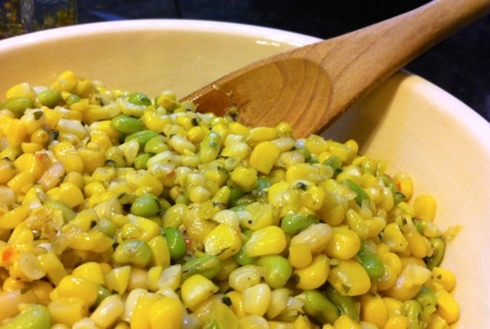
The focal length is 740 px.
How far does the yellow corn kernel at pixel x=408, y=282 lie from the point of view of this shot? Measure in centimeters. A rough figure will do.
19 cm.
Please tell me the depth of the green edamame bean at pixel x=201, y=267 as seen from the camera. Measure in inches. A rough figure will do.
7 in.
